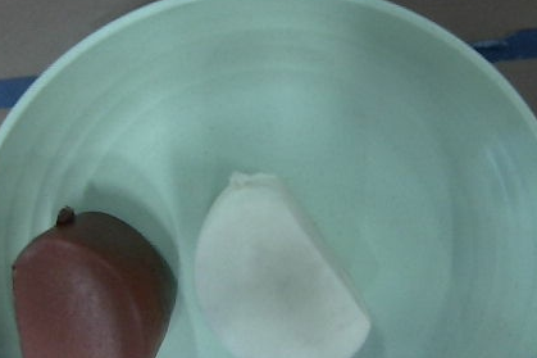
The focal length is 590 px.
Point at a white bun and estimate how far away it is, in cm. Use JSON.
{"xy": [280, 293], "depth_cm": 18.5}
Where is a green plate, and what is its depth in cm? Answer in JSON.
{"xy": [449, 140], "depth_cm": 20.0}
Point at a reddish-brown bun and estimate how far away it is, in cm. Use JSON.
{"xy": [89, 327], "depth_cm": 17.9}
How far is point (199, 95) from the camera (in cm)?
19.6
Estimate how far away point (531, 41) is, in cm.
20.0
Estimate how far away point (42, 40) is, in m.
0.194
